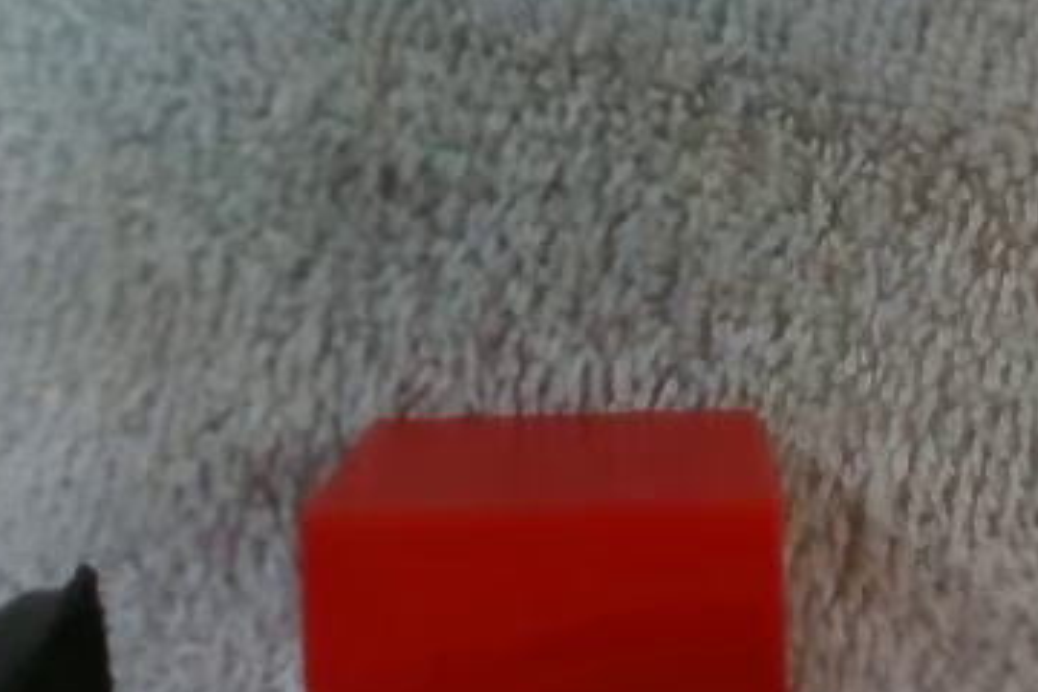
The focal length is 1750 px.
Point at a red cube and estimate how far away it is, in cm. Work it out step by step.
Position in the image: (546, 630)
Edge pixels: (304, 652), (782, 637)
Size in pixels = √((782 - 304)² + (652 - 637)²) = 478 px
Physical size ≈ 3.4 cm
Depth = focal length · physical size / size in pixels = 1750 · 3.4 / 478 = 12.4 cm
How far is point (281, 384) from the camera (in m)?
0.180
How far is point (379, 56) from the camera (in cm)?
17.8
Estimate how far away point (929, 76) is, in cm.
17.5
